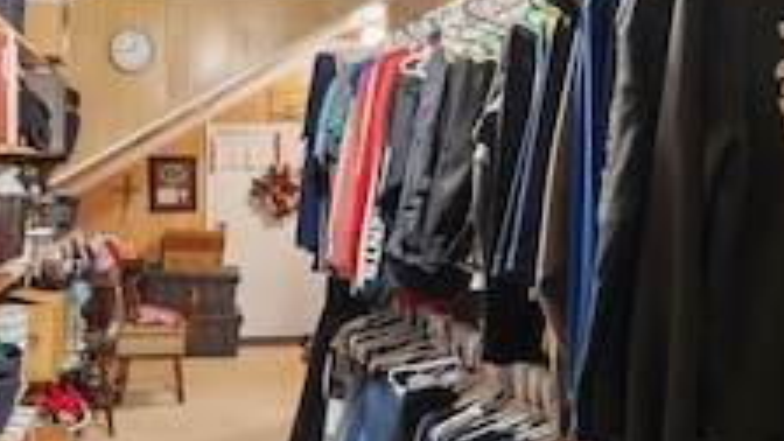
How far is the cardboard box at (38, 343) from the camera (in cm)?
343.3
